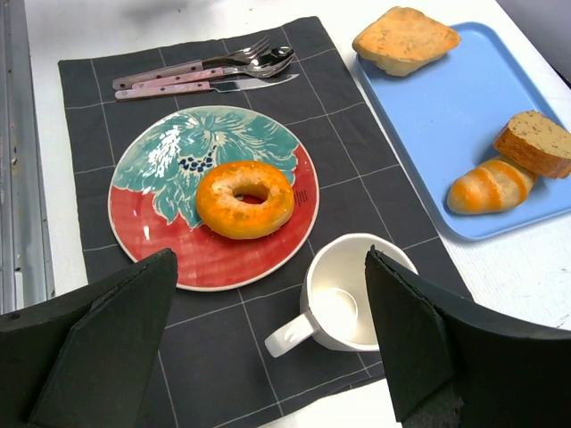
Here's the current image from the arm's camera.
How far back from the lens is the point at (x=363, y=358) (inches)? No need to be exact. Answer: 13 in.
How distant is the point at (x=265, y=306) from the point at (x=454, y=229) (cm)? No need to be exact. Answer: 22 cm.
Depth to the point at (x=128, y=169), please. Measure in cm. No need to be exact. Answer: 37 cm.
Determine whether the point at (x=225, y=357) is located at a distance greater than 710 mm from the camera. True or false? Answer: False.
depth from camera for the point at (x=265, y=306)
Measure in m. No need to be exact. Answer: 0.35 m.
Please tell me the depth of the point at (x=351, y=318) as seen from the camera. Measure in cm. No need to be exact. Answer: 33 cm.
